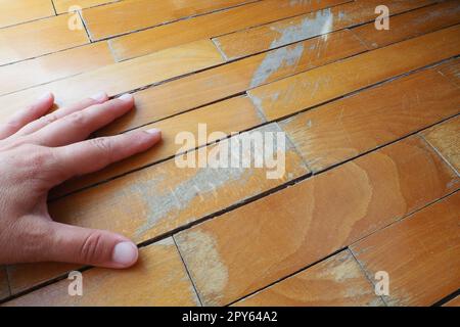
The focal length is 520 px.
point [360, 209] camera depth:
0.376 meters
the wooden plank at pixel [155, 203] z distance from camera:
0.375 meters
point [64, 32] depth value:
0.497 meters
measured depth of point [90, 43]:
0.485 meters
